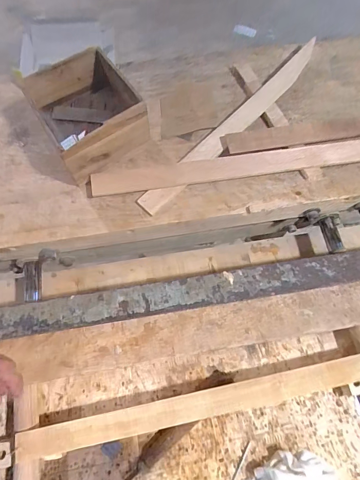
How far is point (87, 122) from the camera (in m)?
0.426
